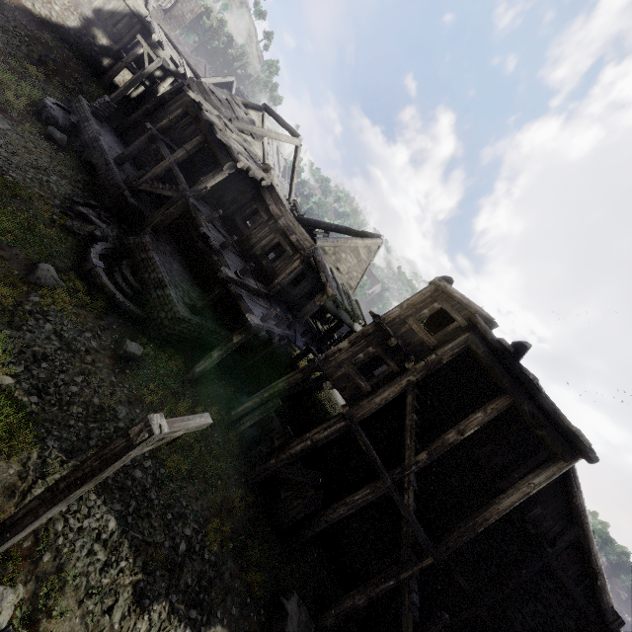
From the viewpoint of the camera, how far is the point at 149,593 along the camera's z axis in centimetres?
698

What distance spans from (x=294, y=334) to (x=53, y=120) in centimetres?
1597

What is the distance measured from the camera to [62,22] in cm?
1975

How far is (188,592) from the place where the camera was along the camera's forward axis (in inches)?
299

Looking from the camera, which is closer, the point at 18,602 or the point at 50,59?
the point at 18,602

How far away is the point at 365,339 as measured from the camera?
38.5 ft

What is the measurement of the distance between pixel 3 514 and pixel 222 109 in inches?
784

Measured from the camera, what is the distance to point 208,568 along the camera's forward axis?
8312mm

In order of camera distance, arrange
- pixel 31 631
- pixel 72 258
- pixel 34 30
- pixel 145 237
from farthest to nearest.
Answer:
pixel 34 30
pixel 145 237
pixel 72 258
pixel 31 631

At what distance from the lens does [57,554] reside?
245 inches

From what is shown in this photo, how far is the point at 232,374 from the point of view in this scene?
1398cm

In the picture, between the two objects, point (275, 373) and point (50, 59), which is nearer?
point (275, 373)

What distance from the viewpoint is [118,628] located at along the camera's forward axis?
20.6ft

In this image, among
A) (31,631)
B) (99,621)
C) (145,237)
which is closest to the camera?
(31,631)

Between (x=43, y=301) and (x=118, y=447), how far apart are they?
756 centimetres

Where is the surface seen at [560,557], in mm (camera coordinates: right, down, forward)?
(8260, 8160, 10680)

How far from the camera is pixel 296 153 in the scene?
2147 centimetres

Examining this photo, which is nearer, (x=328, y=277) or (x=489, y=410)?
(x=489, y=410)

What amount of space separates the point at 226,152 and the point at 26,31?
16.1 metres

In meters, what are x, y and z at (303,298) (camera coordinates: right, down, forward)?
(-0.67, -0.94, 17.19)

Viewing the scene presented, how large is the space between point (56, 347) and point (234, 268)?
6258 millimetres

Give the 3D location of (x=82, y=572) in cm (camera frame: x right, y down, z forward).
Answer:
(-469, 515, 635)

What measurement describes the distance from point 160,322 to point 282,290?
582 centimetres
